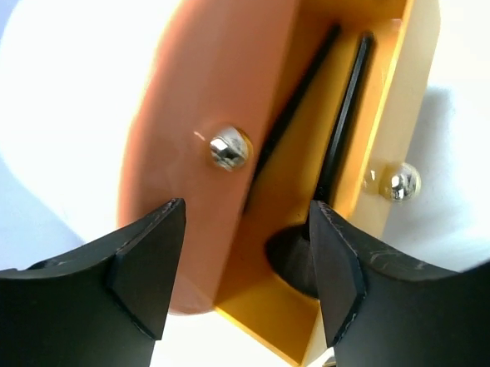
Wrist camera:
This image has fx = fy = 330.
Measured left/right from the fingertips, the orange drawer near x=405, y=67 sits 3 in to the right.
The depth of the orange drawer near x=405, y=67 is 6 in.
